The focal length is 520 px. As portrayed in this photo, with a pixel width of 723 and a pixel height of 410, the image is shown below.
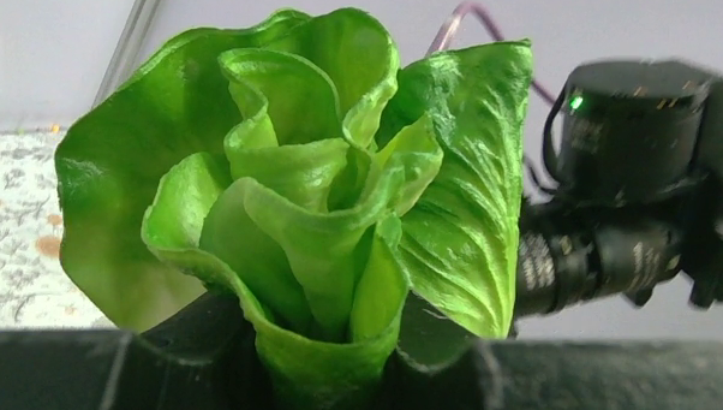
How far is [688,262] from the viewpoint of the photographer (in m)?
0.28

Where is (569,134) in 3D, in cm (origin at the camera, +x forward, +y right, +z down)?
(25.1, 9.8, -3.4)

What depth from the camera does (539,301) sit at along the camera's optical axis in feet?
0.84

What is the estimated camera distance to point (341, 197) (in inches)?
4.36

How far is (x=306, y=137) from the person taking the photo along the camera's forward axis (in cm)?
12.1

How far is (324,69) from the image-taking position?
13.0cm

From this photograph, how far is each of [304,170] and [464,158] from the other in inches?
2.08

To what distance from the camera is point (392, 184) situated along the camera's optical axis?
109mm

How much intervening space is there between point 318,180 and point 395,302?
0.096 ft

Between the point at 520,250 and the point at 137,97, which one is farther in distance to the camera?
the point at 520,250

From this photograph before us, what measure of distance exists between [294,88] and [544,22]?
0.59 meters

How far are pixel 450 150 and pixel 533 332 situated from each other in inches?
24.86

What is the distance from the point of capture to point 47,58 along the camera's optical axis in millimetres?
730

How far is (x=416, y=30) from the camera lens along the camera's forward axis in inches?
27.25

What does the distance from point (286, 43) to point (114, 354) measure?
0.352ft

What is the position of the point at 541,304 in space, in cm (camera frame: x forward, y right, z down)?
(25.8, 8.6, 4.8)

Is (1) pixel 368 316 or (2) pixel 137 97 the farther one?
(2) pixel 137 97

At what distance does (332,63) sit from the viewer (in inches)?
5.07

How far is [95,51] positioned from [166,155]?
0.81 m

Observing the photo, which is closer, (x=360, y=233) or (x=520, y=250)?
(x=360, y=233)

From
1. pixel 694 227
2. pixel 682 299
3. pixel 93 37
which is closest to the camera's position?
pixel 694 227

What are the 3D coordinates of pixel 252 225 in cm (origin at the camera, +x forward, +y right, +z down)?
(9.7, -2.1, 0.4)

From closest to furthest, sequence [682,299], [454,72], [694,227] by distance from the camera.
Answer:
[454,72] → [694,227] → [682,299]
